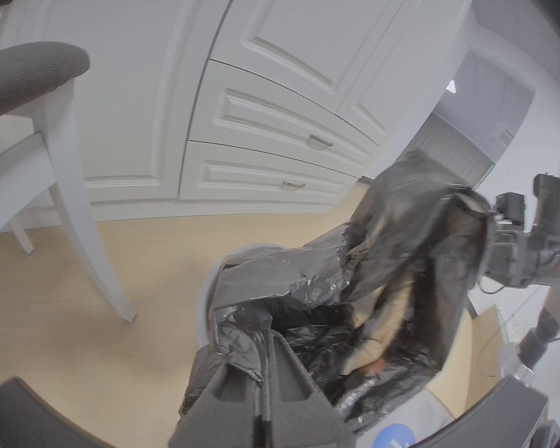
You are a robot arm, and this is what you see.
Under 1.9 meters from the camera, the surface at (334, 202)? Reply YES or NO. YES
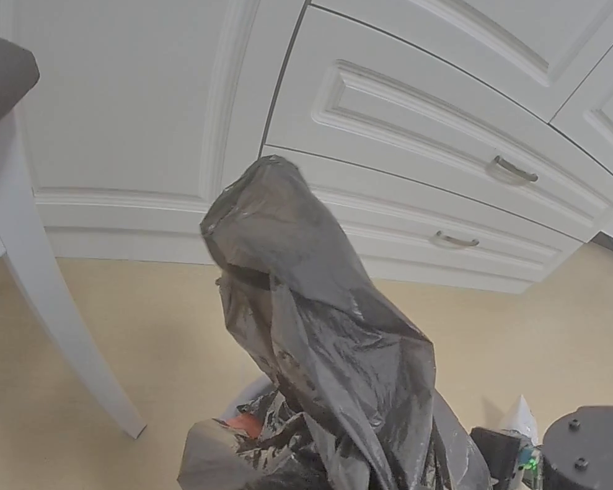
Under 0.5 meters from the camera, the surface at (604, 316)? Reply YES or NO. NO
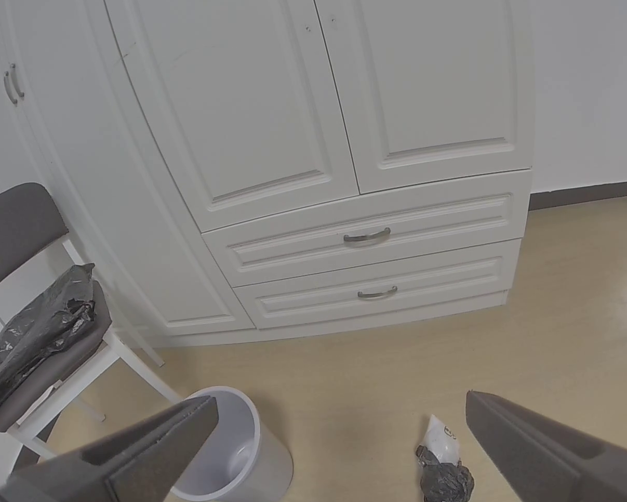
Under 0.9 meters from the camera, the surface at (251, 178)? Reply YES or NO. YES
